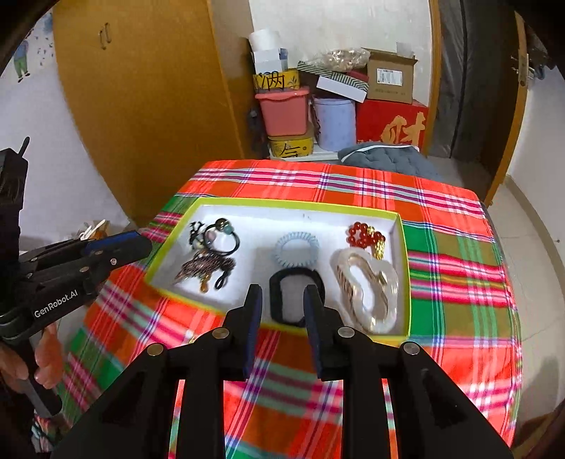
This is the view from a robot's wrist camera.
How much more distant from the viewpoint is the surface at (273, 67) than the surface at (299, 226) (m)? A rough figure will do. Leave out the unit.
0.41

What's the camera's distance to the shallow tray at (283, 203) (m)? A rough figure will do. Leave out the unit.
0.27

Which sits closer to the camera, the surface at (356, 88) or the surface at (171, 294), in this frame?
surface at (171, 294)

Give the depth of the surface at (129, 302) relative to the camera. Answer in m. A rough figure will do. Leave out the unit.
0.23

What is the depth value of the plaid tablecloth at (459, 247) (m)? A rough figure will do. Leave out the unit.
0.22

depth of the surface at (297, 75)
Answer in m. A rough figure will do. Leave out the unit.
0.71

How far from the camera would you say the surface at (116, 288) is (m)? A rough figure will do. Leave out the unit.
0.25

